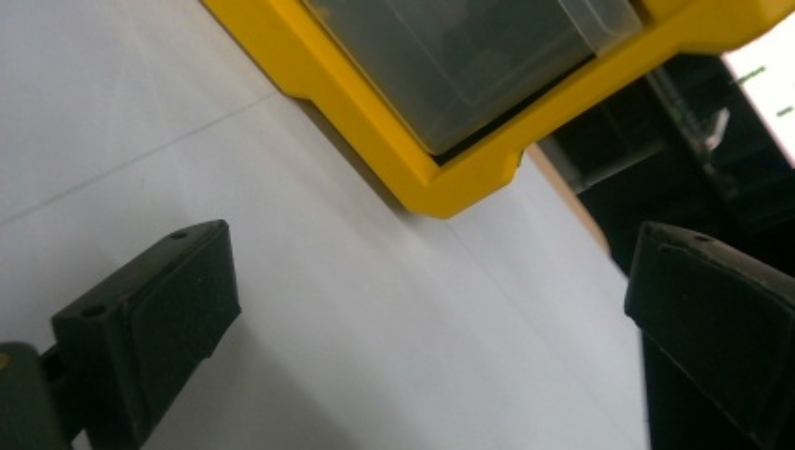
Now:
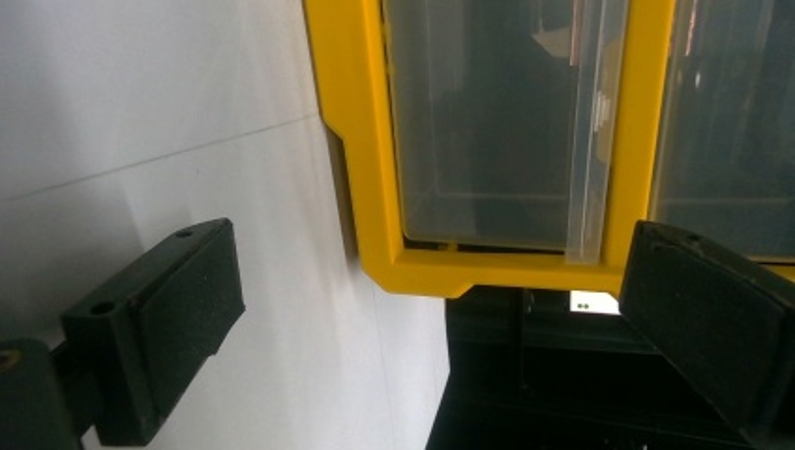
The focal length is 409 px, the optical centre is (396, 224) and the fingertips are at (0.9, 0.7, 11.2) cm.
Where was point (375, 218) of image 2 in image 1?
[384, 151]
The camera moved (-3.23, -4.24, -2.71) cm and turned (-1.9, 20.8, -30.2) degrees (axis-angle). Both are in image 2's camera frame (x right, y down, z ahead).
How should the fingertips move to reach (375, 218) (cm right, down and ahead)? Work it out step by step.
Same point in image 1: (384, 151)
Lens distortion: small
Without the rotation = (384, 151) rotated by (1.9, -20.8, 30.2) degrees = (280, 96)
Shift in y = 96 - 218 = -122 px
Pixels from centre = 96 - 224 = -128 px
Depth = (focal length * move down - pixels from centre * move ahead) / shift = (409 * (-4.24) - (-128) * (-2.71)) / (-122) = (-1734.16 - 346.88) / (-122) = -2081.04 / (-122) = 17.1 cm
Right of the camera = (x - centre x) * depth / focal length = (375 - 396) * 17.1 / 409 = -0.9 cm
Down from the camera = (y - centre y) * depth / focal length = (218 - 224) * 17.1 / 409 = -0.3 cm
From the fingertips = (right, down, depth) - fingertips = (-0.9, -0.3, 17.1) - (0.9, 0.7, 11.2) = (-1.8, -1.0, 5.9) cm
Between the fingers? no
